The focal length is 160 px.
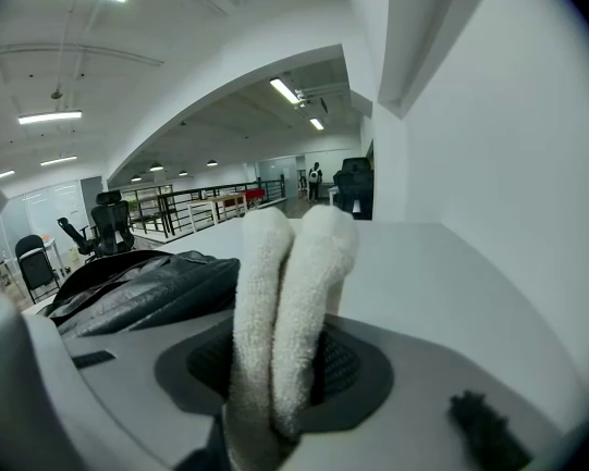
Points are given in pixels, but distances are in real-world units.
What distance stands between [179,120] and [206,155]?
320.6 cm

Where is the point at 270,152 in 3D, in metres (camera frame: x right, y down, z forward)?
(-0.803, -2.902, 5.311)

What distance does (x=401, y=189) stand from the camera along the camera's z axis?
1.053 metres

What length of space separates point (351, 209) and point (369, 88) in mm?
1347

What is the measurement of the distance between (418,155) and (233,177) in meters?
5.286

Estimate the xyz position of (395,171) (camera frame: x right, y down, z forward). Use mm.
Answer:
(726, -448, 1036)

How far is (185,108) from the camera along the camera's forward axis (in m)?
1.586

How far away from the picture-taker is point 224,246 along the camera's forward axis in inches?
18.85

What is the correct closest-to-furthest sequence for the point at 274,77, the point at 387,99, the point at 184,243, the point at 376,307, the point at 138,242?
1. the point at 376,307
2. the point at 184,243
3. the point at 387,99
4. the point at 274,77
5. the point at 138,242

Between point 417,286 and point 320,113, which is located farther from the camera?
point 320,113

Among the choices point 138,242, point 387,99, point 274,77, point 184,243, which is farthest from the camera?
point 138,242

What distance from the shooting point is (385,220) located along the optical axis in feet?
3.828

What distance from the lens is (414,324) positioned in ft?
0.579

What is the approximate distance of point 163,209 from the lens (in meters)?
2.837

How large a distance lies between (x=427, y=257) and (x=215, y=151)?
6030 millimetres

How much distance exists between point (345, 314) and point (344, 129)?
5940 millimetres

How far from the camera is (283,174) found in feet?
17.410

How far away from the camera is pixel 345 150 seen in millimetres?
4917

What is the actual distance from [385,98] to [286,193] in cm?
479.5

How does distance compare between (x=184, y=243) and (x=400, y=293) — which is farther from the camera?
(x=184, y=243)

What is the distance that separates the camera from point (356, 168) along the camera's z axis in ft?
5.774

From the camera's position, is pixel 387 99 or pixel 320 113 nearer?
pixel 387 99

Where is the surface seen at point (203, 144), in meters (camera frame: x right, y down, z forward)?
(-3.015, -3.076, 4.540)
